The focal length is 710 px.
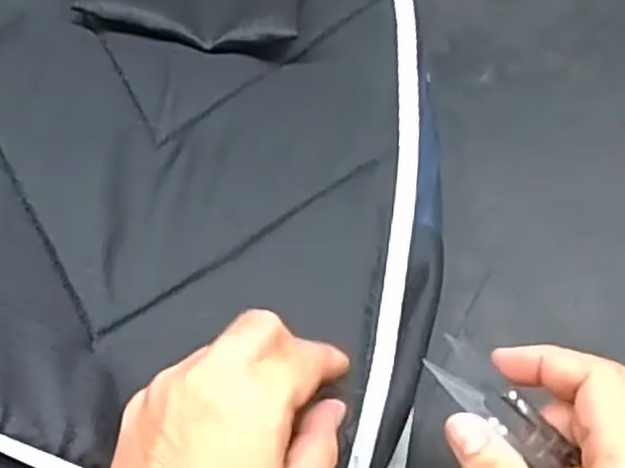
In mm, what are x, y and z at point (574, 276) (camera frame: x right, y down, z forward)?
(158, 28, 480)

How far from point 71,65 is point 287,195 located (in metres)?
0.168

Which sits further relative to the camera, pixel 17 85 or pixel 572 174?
pixel 572 174

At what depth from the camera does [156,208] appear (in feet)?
1.348

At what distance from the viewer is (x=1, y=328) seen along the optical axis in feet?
1.118

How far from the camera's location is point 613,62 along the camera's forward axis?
1.861 feet

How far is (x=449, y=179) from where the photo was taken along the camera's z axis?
19.99 inches

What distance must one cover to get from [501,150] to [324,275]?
190 mm

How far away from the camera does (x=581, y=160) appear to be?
1.719 ft

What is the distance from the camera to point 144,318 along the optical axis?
0.377 m

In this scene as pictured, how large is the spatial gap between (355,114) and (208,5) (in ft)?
0.398

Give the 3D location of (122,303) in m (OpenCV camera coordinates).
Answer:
(-0.106, 0.038, 0.377)

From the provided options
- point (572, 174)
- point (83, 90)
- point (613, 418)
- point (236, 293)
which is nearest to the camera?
point (613, 418)

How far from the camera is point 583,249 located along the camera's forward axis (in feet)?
1.611

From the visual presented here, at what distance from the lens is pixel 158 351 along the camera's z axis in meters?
0.371

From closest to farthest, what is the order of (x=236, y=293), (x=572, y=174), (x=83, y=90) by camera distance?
(x=236, y=293) → (x=83, y=90) → (x=572, y=174)

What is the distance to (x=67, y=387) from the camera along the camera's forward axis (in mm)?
339

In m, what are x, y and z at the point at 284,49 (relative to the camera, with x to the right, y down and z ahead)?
(-0.022, -0.121, 0.484)

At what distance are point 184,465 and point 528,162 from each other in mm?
341

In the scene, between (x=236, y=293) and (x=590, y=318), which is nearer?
(x=236, y=293)

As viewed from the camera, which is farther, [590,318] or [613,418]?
[590,318]

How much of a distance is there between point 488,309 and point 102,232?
0.240 m
